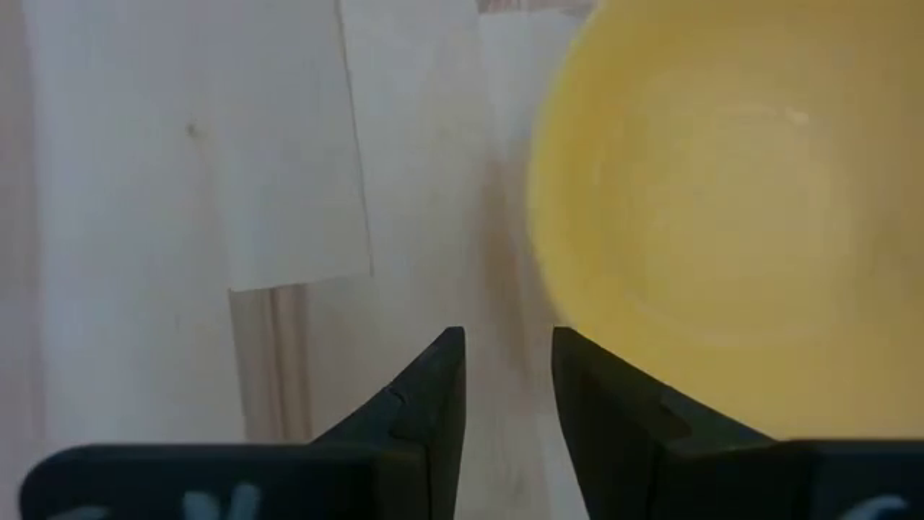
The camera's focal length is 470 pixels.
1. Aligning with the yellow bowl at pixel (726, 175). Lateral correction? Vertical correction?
The offset is 7.3 cm to the right and 3.0 cm up.
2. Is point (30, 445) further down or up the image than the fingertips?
Point (30, 445) is further down in the image.
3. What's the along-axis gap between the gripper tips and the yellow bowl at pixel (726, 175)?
5.4 cm.
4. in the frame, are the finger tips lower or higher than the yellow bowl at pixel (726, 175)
In the frame, the finger tips appear lower than the yellow bowl at pixel (726, 175).
